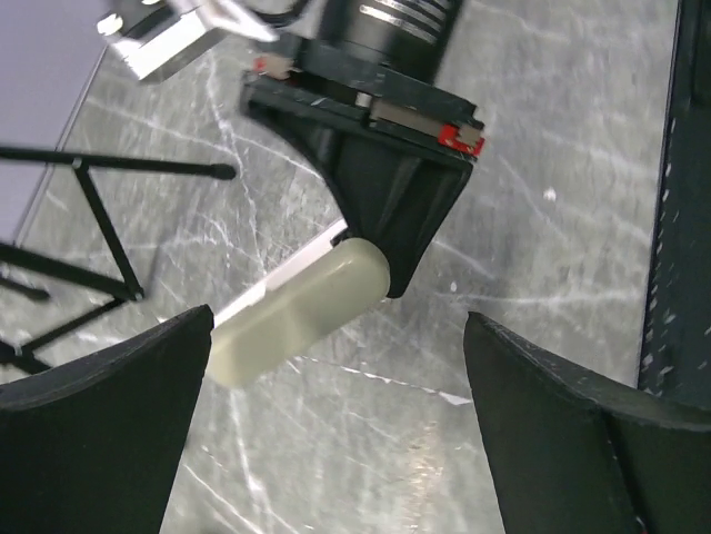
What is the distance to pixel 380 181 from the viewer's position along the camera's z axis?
0.198 metres

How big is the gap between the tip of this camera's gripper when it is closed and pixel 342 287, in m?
0.036

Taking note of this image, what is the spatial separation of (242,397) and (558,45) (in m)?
0.423

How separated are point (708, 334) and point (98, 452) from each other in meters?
0.344

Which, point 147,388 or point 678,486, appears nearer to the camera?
point 678,486

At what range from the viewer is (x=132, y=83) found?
1.946 feet

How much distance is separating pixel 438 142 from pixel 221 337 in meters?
0.129

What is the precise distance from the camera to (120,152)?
558mm

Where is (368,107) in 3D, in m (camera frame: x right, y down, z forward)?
(0.006, -0.064, 0.172)

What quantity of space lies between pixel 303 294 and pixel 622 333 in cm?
24.1

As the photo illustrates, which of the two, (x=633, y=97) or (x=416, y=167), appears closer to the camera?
(x=416, y=167)

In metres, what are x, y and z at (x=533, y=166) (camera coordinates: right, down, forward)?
(0.149, -0.086, 0.359)

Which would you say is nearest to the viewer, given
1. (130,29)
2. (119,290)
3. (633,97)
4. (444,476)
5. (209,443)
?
(130,29)

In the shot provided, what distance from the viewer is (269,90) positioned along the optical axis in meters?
0.163

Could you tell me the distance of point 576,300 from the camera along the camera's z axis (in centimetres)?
31.8

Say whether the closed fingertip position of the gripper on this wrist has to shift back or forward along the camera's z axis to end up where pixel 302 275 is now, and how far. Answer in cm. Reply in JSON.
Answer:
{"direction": "forward", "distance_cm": 4.2}

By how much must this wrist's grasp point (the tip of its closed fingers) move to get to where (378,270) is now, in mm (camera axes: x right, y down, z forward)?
(16, -17, 34)

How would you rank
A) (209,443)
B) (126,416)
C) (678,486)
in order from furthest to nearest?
1. (209,443)
2. (126,416)
3. (678,486)

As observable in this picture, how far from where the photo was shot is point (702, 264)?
0.965 feet

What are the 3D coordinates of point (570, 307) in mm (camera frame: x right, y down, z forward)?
(159, 28, 318)

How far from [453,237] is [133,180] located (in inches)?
15.79

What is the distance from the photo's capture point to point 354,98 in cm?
17.0

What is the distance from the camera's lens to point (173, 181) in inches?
19.95

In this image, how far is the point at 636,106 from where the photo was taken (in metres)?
0.343

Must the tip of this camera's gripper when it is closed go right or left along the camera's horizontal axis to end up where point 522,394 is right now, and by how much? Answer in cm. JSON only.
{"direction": "right", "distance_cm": 4.4}

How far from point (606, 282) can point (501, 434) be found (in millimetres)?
253

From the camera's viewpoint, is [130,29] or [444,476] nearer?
[130,29]
